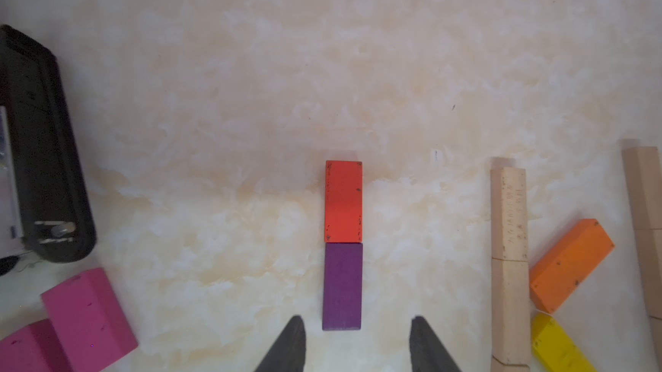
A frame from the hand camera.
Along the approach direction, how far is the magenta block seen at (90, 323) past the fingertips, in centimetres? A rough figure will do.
5 cm

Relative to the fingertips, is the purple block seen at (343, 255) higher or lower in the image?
higher

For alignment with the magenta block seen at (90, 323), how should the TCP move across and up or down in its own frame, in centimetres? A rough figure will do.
left 18 cm; down 6 cm

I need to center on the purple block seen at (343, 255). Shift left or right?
left

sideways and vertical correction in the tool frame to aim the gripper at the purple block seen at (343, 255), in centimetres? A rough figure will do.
left 1 cm; down 5 cm

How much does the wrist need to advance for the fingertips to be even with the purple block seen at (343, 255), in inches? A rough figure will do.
4 in

